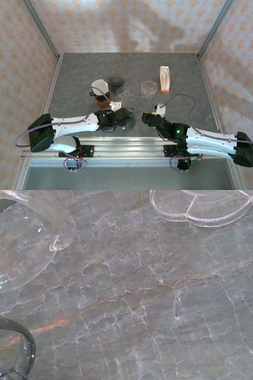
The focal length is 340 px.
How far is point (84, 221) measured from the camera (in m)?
0.293

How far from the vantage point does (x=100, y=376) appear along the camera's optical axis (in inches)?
8.67

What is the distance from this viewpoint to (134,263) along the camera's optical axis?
25.5cm

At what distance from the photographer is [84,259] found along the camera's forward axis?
273 millimetres

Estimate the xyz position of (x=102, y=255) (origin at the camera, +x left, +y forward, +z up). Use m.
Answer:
(0.019, 0.268, 0.023)

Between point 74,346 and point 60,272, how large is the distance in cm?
6.9

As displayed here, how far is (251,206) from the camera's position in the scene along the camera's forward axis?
0.245 m

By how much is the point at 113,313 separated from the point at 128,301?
0.013m

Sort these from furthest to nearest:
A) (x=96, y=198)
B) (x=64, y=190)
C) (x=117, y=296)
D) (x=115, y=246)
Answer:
(x=64, y=190) → (x=96, y=198) → (x=115, y=246) → (x=117, y=296)

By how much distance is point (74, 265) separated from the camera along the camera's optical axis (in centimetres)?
27.3

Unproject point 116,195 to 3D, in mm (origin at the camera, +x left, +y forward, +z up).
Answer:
(9, 296, 78)

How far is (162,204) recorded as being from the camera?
0.267 m

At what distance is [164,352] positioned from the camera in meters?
0.215

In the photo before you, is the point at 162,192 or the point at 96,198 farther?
the point at 96,198

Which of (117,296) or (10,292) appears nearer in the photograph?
(117,296)

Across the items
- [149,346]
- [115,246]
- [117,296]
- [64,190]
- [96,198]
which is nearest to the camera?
[149,346]

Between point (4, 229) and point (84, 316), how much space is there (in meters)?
0.093

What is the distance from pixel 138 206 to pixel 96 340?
0.383ft

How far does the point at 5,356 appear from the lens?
25.1 centimetres

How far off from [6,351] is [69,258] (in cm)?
9.1

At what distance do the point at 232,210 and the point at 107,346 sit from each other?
0.417 feet

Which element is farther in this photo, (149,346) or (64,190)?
(64,190)

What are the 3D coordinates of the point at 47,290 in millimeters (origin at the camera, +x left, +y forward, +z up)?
(64, 270, -4)
